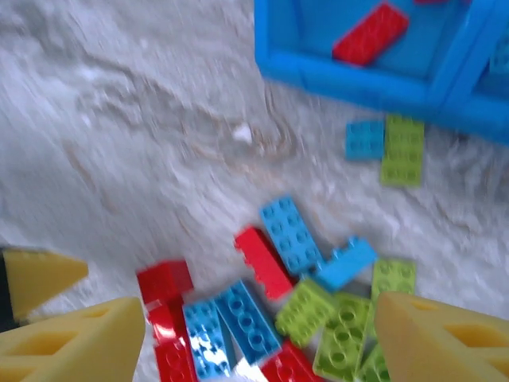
- Quick question: the blue bin @ [426, 95] or the light blue brick @ [289, 232], which is closer to the gripper's fingertips?
- the light blue brick
- Horizontally in the photo, is the path from the lime green lego @ [310, 306] to the blue bin @ [426, 95] to the right or to the left?
- right
- Looking at this image, is the stray green brick @ [374, 370] placed to the right or the left of the light blue brick @ [289, 232]?
- right
